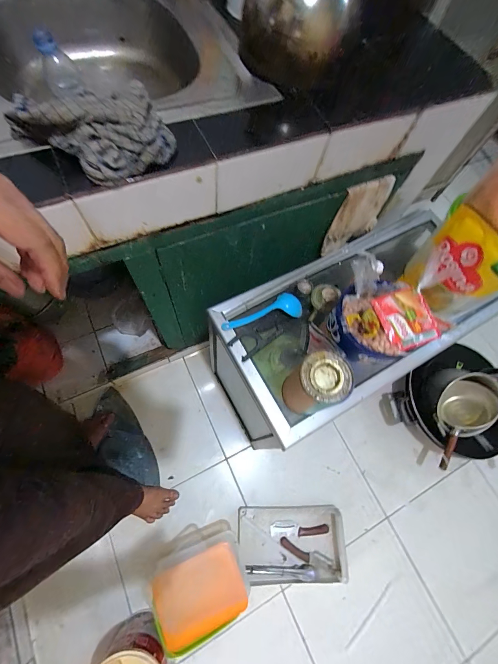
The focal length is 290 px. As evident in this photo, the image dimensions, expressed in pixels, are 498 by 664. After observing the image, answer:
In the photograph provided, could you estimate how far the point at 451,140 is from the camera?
2.072 feet

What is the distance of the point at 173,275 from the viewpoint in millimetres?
618

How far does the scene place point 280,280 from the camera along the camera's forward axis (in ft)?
2.17

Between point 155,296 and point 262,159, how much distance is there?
1.153ft

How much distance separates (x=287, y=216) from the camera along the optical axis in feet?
2.04

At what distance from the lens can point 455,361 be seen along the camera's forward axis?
1.05 meters

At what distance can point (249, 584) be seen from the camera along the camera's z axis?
85.5 cm

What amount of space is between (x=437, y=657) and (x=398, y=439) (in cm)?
61.4

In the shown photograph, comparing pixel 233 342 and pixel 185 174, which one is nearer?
pixel 185 174

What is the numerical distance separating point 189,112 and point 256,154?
0.418 ft

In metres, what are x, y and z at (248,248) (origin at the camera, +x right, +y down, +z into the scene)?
(-0.001, -0.191, 0.657)

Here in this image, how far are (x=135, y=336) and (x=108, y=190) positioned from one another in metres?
0.78

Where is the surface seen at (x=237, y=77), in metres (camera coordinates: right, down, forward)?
(-0.019, -0.442, 0.500)

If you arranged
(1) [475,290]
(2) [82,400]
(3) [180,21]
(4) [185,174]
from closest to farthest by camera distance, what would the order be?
(4) [185,174] → (1) [475,290] → (3) [180,21] → (2) [82,400]

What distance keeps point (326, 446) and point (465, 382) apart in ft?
1.82

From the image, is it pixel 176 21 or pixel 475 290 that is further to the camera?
pixel 176 21

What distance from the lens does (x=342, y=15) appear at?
1.410 ft

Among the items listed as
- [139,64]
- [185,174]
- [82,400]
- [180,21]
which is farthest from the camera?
[82,400]

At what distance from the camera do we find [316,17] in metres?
0.43

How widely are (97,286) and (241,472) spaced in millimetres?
784

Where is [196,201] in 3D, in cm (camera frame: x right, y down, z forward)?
(-8.5, -21.1, 46.6)

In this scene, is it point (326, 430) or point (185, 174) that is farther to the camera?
point (326, 430)

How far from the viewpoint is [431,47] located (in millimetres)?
464
